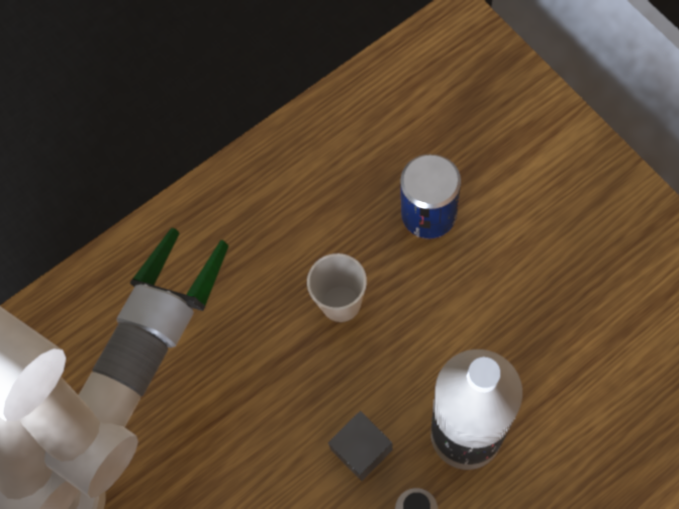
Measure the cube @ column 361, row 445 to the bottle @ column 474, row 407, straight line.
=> around 0.25 meters
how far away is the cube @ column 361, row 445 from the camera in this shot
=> around 1.19 meters
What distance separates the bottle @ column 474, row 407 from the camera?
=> around 0.98 meters
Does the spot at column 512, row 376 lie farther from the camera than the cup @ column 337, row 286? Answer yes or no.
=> no
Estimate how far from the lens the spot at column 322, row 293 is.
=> around 1.29 meters
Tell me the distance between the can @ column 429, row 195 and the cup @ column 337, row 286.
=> around 0.18 meters
